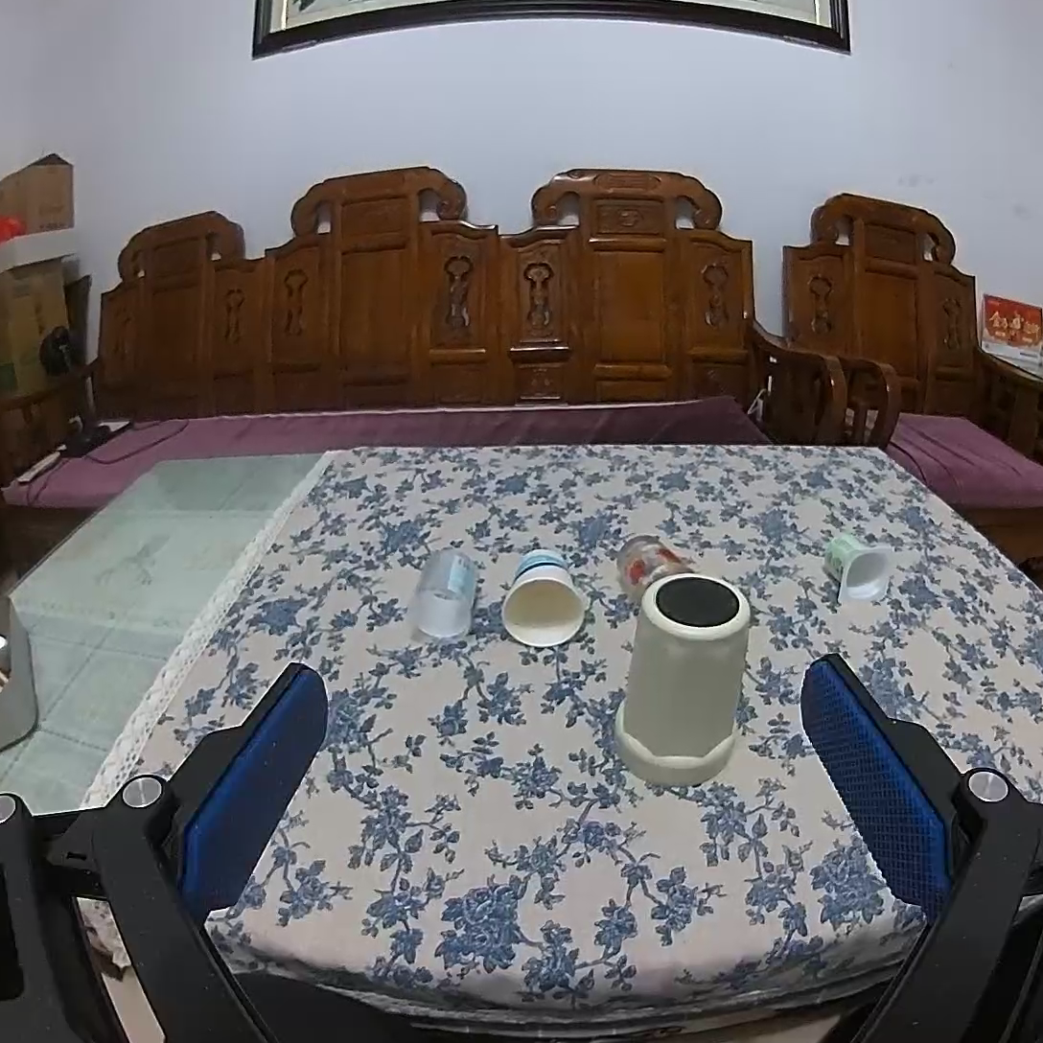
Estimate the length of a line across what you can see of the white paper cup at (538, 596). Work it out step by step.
Real size ≈ 7.1 cm
Edge pixels: (510, 585), (584, 615)
Size in pixels = √((584 - 510)² + (615 - 585)²) = 80 px
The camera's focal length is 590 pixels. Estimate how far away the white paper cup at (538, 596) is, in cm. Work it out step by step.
Distance = focal length · real size / size in pixels = 590 · 7.1 / 80 = 52.4 cm
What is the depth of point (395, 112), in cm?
137.2
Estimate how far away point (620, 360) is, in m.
1.566
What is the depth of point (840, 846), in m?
0.316
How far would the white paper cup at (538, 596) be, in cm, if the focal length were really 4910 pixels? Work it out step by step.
Distance = focal length · real size / size in pixels = 4910 · 7.1 / 80 = 435.8 cm
